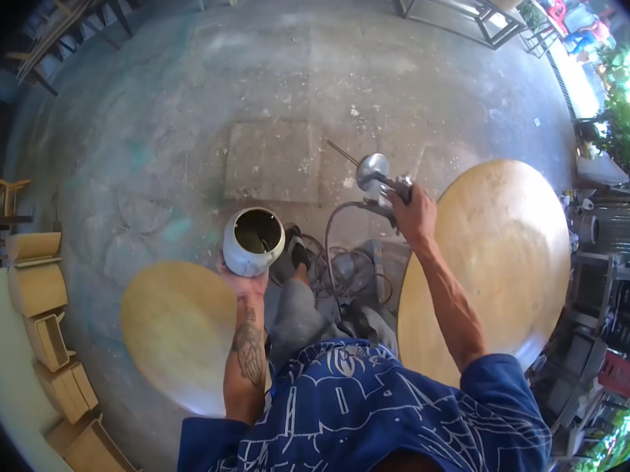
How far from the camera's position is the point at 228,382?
1.125ft

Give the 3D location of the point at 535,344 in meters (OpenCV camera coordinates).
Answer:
(1.149, 0.563, 0.760)

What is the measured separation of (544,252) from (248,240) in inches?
49.78

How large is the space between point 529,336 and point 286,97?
1811 millimetres

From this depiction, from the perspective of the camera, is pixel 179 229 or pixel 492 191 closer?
pixel 492 191

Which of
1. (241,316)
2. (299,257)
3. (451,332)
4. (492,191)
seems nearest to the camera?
(451,332)

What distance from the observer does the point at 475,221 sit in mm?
721

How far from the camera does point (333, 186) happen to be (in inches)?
49.27

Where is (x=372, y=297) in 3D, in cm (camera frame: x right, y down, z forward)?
(30.9, 33.0, 125.2)

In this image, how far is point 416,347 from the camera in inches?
29.67

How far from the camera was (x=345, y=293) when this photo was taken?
1.241 meters

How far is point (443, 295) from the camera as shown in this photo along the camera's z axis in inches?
14.16

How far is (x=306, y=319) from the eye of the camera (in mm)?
622

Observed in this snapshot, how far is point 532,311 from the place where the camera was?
760 mm

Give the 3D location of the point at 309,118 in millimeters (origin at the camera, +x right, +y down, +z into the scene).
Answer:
(-32, -631, 1188)

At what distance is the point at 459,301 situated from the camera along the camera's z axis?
1.119 ft

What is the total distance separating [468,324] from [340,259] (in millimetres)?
944

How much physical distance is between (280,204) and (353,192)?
390mm

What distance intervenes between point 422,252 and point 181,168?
1.334 m

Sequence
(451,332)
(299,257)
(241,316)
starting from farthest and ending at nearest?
1. (299,257)
2. (241,316)
3. (451,332)

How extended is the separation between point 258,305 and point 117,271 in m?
1.458

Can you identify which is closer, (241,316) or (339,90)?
(241,316)
